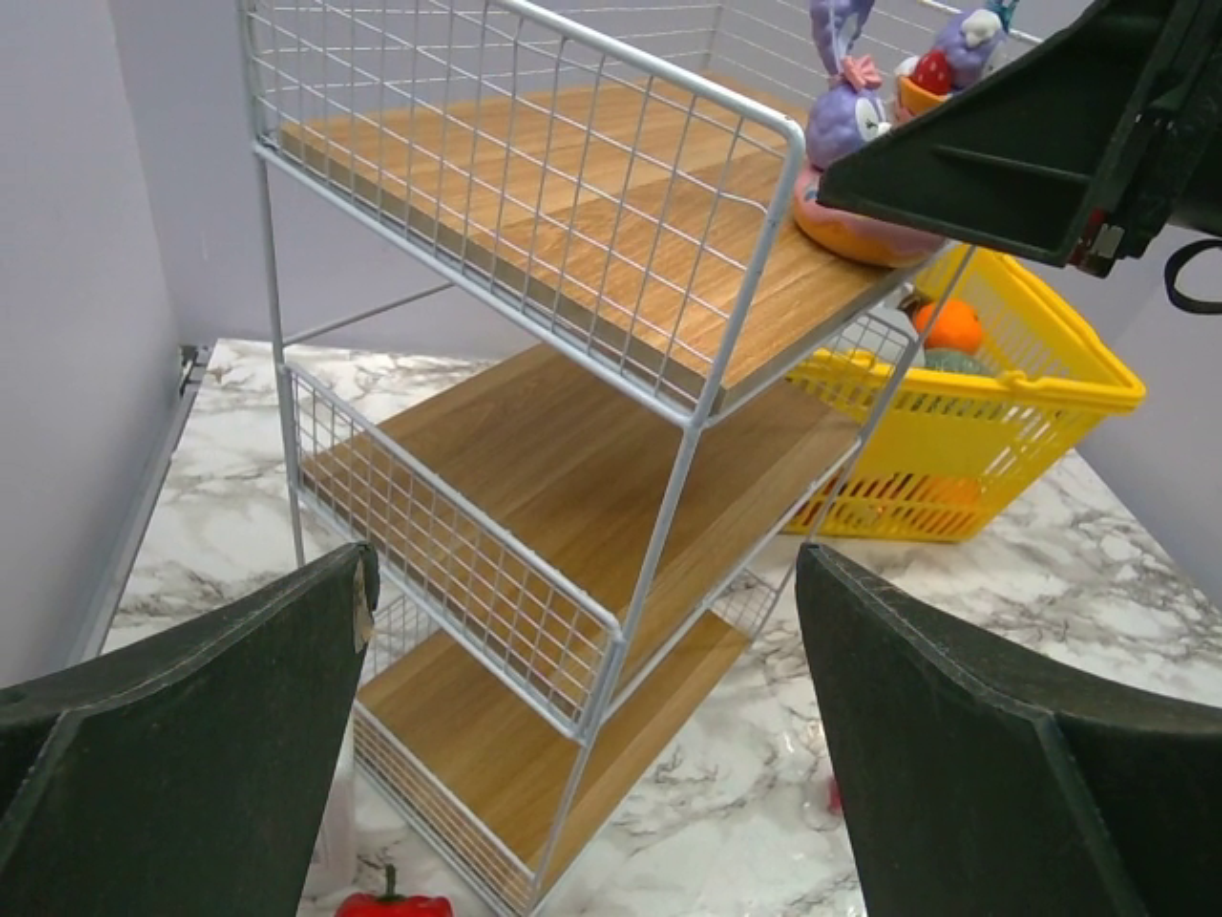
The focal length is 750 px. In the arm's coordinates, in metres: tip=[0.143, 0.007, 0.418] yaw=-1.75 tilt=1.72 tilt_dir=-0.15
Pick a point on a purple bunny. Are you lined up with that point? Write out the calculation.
Purple bunny: pixel (842, 33)
Where the gripper would land, going straight down: below the picture
Gap right in the picture ≈ 0.076 m
Gap up in the picture ≈ 0.204 m
Picture right, in the arm's axes = (cos(yaw), sin(yaw)) = (cos(-1.75), sin(-1.75)) = (-0.178, -0.984)
Picture up, in the arm's axes = (-sin(yaw), cos(yaw)) = (0.984, -0.178)
Move = gap right × picture right + gap up × picture up = 0.076 × (-0.178, -0.984) + 0.204 × (0.984, -0.178) = (0.187, -0.111) m
Target = tip + move = (0.143, 0.007) + (0.187, -0.111) = (0.330, -0.104) m
Length of the move = √(0.187² + (-0.111)²) = 0.217 m
Lined up (within 0.02 m)? 0.217 ≥ 0.02, so no
